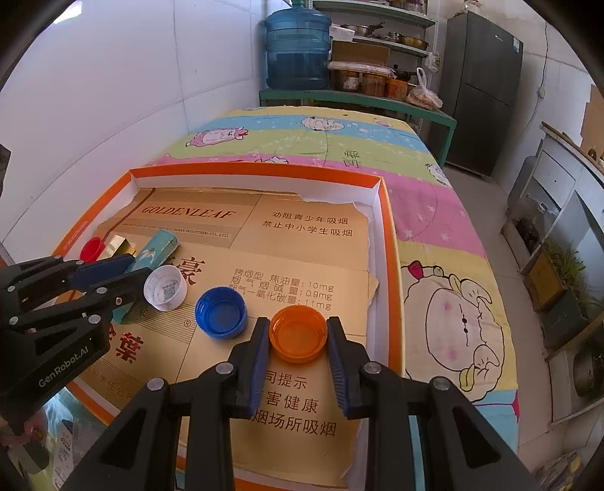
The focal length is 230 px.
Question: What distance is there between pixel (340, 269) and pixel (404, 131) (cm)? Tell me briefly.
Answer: The 3D distance between pixel (340, 269) and pixel (404, 131) comes to 45.0 cm.

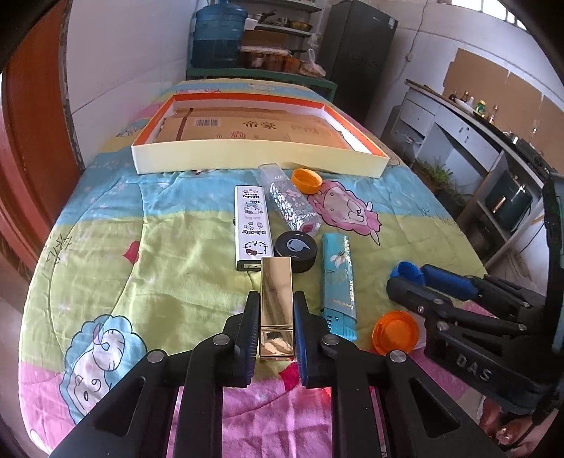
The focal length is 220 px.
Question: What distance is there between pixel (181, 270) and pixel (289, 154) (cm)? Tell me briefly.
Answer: The 3D distance between pixel (181, 270) and pixel (289, 154) comes to 15.6 cm.

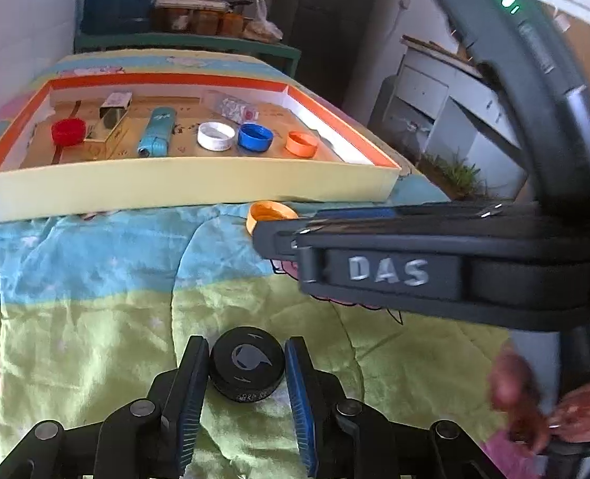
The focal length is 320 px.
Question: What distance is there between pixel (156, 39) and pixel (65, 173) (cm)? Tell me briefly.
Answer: The 3D distance between pixel (156, 39) and pixel (65, 173) comes to 100.8 cm.

